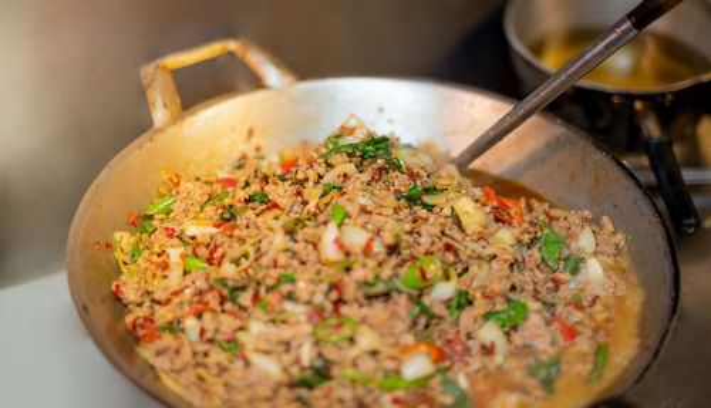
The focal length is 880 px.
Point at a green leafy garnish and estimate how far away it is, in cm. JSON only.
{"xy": [386, 381], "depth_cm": 49.5}
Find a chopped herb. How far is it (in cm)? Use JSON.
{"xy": [366, 151], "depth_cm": 60.2}
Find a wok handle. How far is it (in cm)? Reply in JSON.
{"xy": [198, 54], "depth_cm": 62.1}
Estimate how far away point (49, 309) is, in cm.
62.7
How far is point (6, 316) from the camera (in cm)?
62.3
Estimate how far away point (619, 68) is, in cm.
80.4
